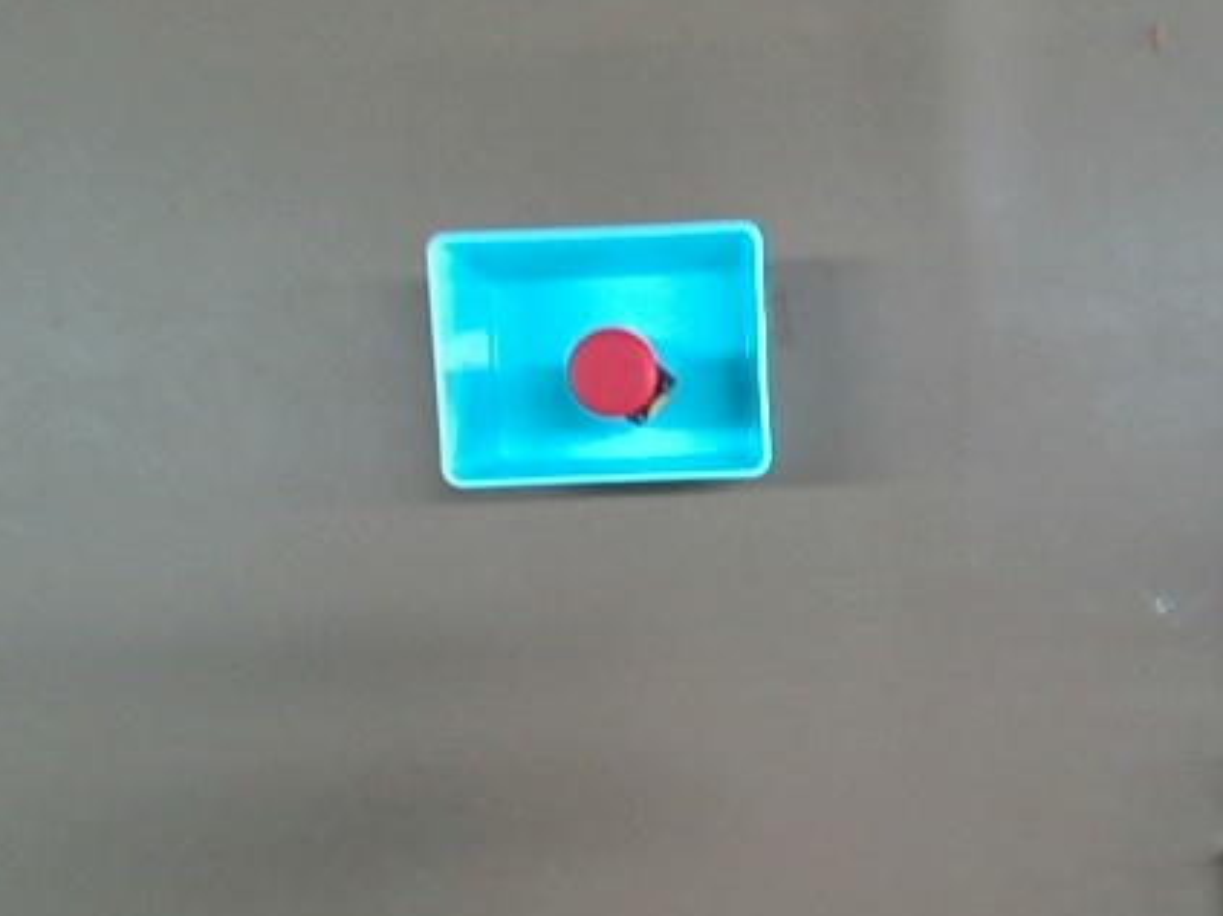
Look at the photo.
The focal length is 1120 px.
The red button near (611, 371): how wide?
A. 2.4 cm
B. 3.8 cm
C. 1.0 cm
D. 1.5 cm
B
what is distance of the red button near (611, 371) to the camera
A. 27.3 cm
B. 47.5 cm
B
